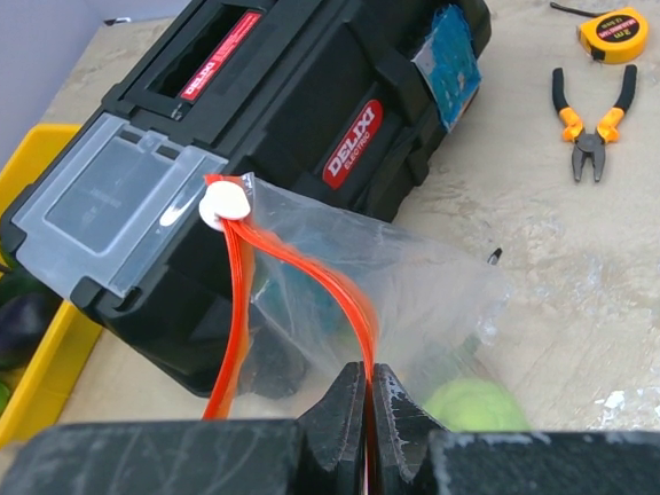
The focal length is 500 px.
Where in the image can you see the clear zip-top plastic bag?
(419, 289)

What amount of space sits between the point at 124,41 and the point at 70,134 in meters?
0.27

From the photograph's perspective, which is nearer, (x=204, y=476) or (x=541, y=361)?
(x=204, y=476)

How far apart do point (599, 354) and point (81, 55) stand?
929 mm

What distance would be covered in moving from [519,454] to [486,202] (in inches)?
18.01

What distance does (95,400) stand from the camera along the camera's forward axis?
21.07 inches

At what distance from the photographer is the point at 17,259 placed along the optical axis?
346mm

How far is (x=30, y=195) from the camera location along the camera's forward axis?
1.223ft

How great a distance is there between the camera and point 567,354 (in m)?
0.38

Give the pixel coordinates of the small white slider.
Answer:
(224,203)

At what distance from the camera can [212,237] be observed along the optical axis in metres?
0.31

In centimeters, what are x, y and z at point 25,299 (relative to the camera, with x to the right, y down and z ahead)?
(-31.5, 5.4, 54.5)

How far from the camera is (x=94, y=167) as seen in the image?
361 mm

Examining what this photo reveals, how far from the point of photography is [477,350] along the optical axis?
404 millimetres

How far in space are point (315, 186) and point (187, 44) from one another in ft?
0.54

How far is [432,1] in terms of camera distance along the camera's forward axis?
38.8cm

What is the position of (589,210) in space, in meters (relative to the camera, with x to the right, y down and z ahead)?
(0.230, -0.033, 0.420)

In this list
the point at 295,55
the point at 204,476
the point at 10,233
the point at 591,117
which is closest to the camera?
the point at 204,476

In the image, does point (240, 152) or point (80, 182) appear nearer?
point (240, 152)
